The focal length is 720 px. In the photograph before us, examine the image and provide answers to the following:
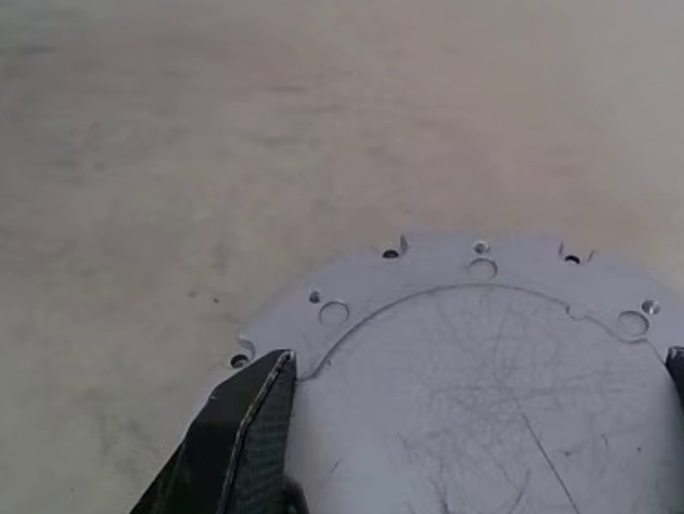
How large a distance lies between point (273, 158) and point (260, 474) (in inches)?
4.35

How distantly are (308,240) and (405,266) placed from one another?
49mm

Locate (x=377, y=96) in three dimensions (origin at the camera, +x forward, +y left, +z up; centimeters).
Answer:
(19.4, -1.0, 4.4)

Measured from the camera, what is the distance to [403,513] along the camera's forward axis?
88mm

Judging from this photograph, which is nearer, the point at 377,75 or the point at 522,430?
the point at 522,430

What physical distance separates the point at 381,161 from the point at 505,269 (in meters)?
0.071

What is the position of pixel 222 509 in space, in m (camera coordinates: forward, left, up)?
(0.072, 0.012, -0.025)

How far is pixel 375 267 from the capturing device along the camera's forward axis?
120 mm

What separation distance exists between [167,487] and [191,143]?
125 mm

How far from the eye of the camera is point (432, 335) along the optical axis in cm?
10.6

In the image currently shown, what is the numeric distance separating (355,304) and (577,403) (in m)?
0.037

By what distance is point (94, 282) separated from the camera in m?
0.160

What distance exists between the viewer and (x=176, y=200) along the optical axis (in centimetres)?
17.5

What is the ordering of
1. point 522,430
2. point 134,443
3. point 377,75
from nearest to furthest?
point 522,430, point 134,443, point 377,75

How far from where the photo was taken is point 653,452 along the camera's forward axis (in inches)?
3.54

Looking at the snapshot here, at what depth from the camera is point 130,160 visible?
18.5 centimetres

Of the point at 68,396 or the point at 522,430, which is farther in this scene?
the point at 68,396

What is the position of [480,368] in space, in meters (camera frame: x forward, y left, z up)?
(0.101, -0.020, -0.016)

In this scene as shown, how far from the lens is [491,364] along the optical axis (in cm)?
10.1

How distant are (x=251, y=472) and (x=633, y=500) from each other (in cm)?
4.7

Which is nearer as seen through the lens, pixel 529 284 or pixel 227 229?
pixel 529 284

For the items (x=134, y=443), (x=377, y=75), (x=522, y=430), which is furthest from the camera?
(x=377, y=75)

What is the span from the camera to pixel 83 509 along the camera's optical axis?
0.127 meters
